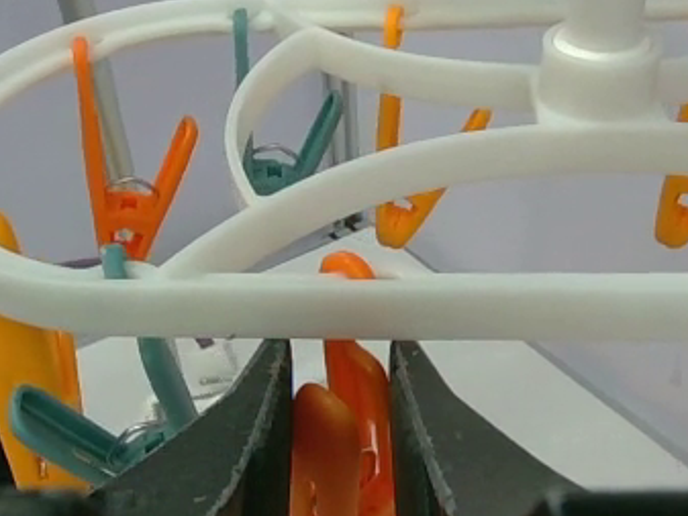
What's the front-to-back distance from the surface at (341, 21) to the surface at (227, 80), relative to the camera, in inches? 26.3
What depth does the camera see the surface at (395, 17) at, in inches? 8.3
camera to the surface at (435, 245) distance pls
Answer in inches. 36.8
